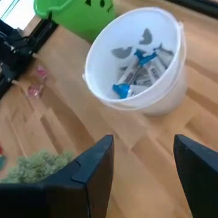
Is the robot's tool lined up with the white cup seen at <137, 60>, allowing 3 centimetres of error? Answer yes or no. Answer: Yes
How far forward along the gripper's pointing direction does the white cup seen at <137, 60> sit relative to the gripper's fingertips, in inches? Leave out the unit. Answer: 10.6
